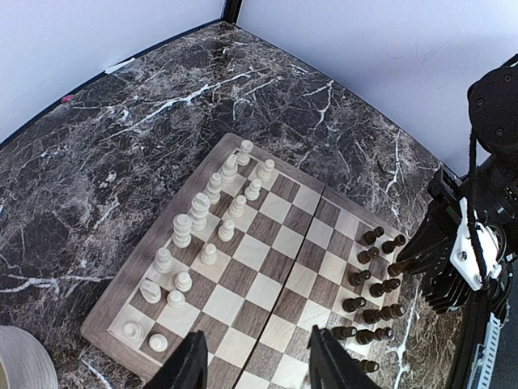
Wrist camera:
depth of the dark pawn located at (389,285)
~0.26 metres.
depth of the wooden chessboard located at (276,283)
~0.27 metres.
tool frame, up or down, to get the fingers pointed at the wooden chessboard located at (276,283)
Down.
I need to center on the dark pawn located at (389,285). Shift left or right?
Right.
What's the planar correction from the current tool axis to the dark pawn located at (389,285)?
Right: 0.14 metres, down: 0.10 metres.
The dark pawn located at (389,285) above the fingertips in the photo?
Yes.
